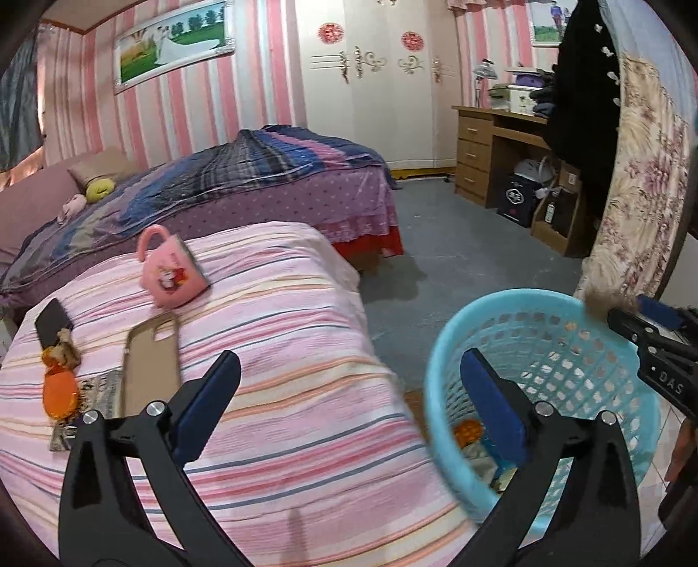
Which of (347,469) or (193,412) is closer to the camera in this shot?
(193,412)

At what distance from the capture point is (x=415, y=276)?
1151mm

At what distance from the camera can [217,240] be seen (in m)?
0.390

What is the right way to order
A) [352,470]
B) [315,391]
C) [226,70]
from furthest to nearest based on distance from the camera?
1. [226,70]
2. [315,391]
3. [352,470]

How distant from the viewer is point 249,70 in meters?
1.925

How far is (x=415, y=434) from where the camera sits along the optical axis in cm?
16.2

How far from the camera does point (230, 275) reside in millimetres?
316

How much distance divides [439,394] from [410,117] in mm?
2546

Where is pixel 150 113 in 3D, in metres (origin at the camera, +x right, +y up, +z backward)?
(-1.989, 1.651, -1.766)

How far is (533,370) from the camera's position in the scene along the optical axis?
279mm

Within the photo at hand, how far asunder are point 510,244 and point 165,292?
1.580 metres

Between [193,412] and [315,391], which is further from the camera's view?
[315,391]

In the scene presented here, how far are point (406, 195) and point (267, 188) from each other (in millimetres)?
1483

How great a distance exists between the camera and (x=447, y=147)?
2369mm

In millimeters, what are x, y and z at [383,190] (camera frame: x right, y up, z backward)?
(118, 299, -888)

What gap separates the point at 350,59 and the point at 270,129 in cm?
100.8

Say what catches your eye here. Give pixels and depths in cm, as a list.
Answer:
- striped bed [279,349]: 21.9 cm
- floor [393,279]: 114.0 cm

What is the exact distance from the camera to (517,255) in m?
1.238
